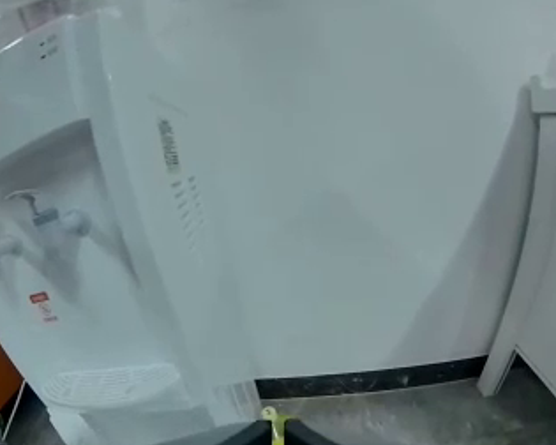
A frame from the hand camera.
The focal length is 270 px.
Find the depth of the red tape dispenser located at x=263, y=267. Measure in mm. I can't find the red tape dispenser in this picture.
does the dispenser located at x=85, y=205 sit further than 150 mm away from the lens yes
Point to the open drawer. I'd need a view that shows the open drawer, and this one doesn't.
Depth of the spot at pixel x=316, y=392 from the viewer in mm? The depth is 670 mm.
